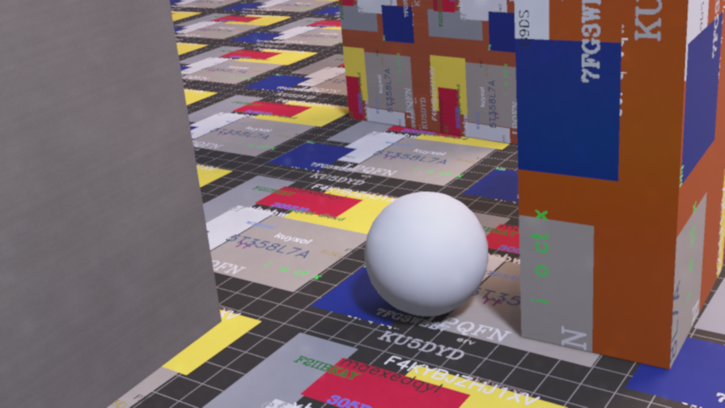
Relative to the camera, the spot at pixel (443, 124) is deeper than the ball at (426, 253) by 27cm.
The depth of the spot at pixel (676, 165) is 33cm.
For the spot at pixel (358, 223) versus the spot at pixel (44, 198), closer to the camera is the spot at pixel (44, 198).
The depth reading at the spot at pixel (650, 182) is 34cm.
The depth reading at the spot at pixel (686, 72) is 32cm.
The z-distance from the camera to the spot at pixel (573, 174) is 36cm.
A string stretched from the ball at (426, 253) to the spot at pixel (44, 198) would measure 16cm.
